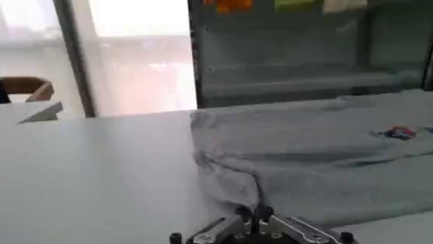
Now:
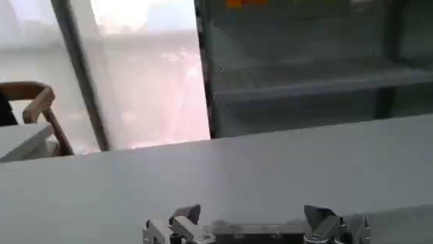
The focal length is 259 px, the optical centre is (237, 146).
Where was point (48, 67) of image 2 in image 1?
[47, 63]
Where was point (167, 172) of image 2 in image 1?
[163, 126]
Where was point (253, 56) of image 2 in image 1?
[240, 58]
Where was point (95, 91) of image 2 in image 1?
[90, 88]
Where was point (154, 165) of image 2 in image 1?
[153, 123]
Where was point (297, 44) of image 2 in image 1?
[279, 49]
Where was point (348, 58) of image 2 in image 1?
[325, 64]
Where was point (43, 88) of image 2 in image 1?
[42, 83]
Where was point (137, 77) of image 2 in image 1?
[132, 76]
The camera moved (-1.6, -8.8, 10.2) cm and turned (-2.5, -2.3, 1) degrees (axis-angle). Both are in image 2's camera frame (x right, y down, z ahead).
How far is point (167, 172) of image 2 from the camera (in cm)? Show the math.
In image 1: (163, 126)
Lens distortion: small
Without the rotation = (163, 126) rotated by (2.5, 2.3, -1) degrees = (173, 116)
Shift in y = 116 - 172 = -56 px
Pixels from centre = 116 - 146 = -30 px
Depth = (focal length * move down - pixels from centre * move ahead) / shift = (259 * (-8.8) - (-30) * 10.2) / (-56) = (-2279.2 - (-306)) / (-56) = -1973.2 / (-56) = 35.2 cm
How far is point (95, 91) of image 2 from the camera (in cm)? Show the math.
In image 1: (90, 88)
Lens distortion: small
Without the rotation = (90, 88) rotated by (2.5, 2.3, -1) degrees = (101, 80)
Shift in y = 80 - 91 = -11 px
Pixels from centre = 80 - 146 = -66 px
Depth = (focal length * move down - pixels from centre * move ahead) / shift = (259 * (-8.8) - (-66) * 10.2) / (-11) = (-2279.2 - (-673.2)) / (-11) = -1606 / (-11) = 146.0 cm
